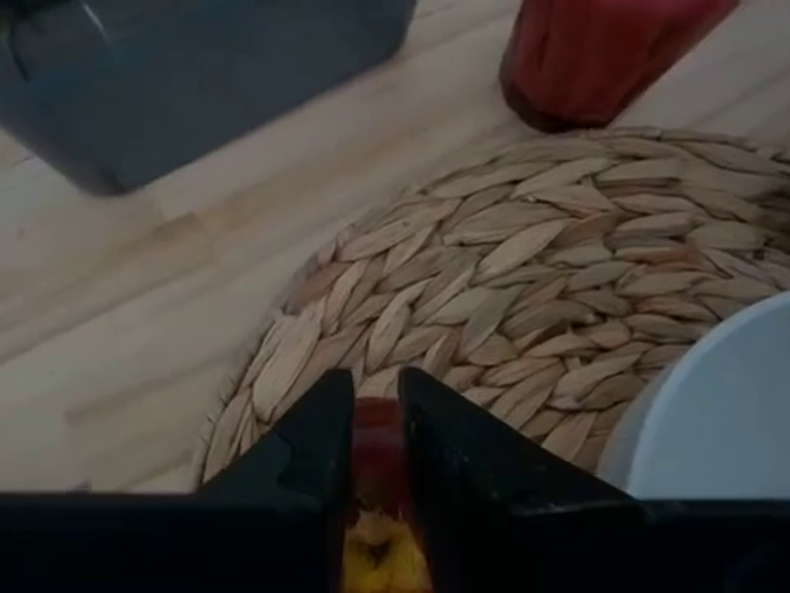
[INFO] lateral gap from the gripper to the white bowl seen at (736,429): 10.7 centimeters to the right
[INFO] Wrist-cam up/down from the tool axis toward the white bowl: Down
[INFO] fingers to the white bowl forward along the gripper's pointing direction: 3.5 centimeters
